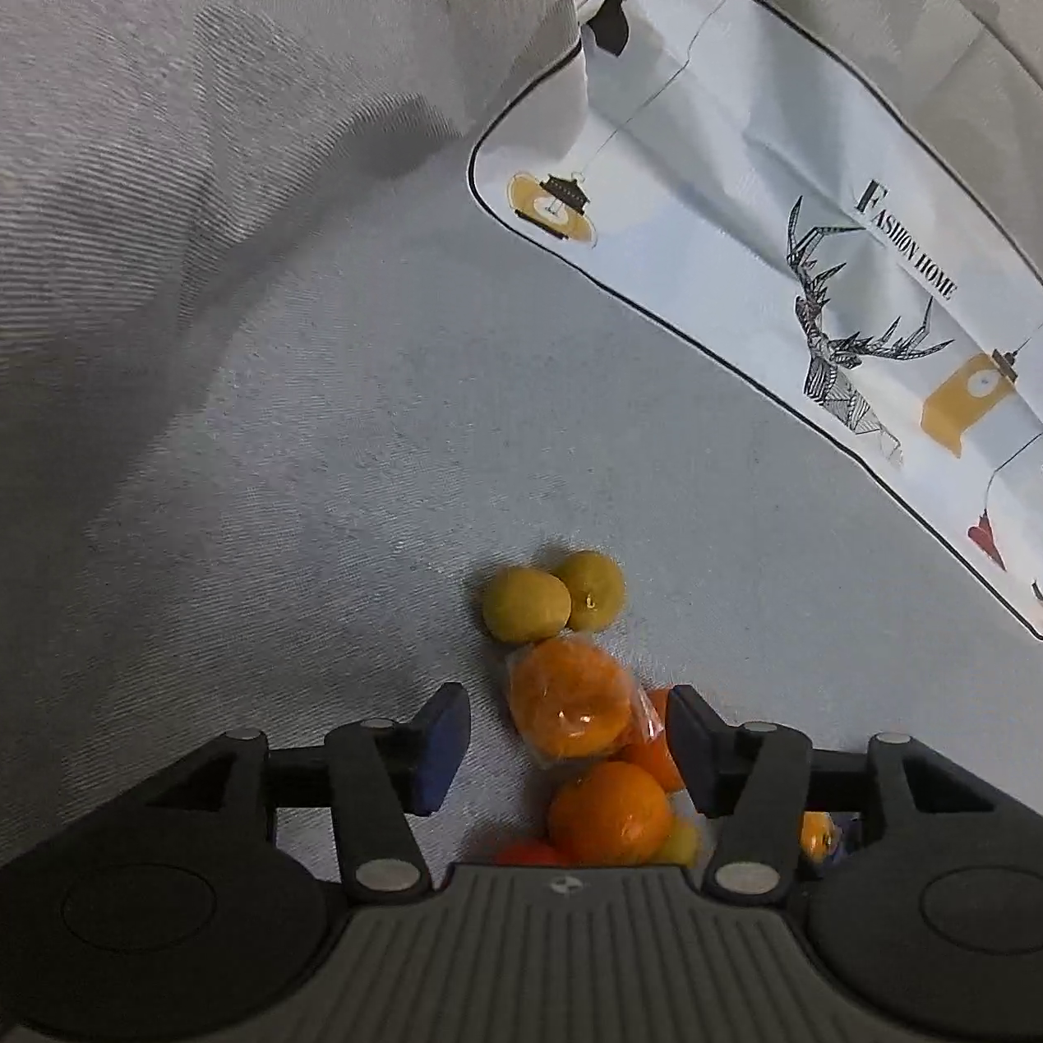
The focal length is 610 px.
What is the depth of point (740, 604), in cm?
28.6
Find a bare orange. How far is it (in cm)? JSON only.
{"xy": [611, 812], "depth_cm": 17.4}
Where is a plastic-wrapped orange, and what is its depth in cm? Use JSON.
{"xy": [572, 699], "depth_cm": 18.2}
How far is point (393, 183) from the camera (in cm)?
22.1
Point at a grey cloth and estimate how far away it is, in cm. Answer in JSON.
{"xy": [276, 460], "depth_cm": 18.3}
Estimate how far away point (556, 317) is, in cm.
29.2
